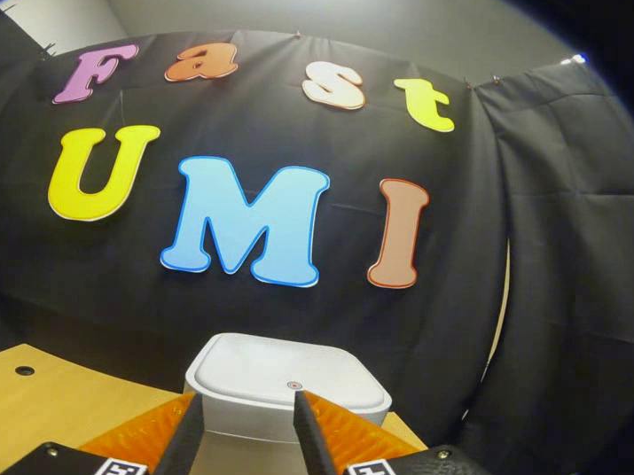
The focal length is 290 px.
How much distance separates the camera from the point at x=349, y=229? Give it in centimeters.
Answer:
63.6 cm
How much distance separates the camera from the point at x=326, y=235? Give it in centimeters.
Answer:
61.8 cm
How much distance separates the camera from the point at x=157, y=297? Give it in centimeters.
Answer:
52.2 cm
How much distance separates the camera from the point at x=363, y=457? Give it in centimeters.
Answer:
7.4 cm
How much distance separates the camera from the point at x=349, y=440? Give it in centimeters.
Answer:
8.8 cm
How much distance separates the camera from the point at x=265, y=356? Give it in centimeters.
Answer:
28.2 cm
